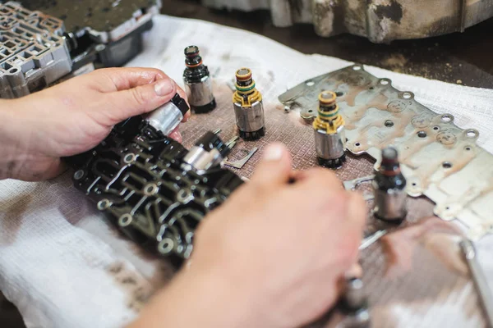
What's the distance between the spot at pixel [197, 29] and the cast metal component at [154, 185] (metres)? Leave out the unit.
=> 0.323
What's the distance between the silver metal cylinder at [165, 118] and the spot at pixel [152, 199] (metres)? Leave out the unit.
=> 0.089
What's the distance between the spot at pixel [17, 43] and the spot at pixel [223, 234] (metres)? Leave out the unit.
=> 0.364
How much distance separates the camera from the silver metal cylinder at [165, 118] (metres)? Leave out the unit.
=> 0.670
i need the depth for the cast metal component at [154, 185]
Answer in metres. Leave out the unit.
=> 0.614
Tell me the distance from the camera to the spot at pixel [223, 234]. Answer in metres. Leave out the unit.
=> 0.525
From where the camera stands, is the spot at pixel [152, 199] or the spot at pixel [17, 43] closer?
=> spot at pixel [152, 199]
What's the depth to the spot at pixel [197, 29] (metres)? Leave out the unit.
=> 0.890
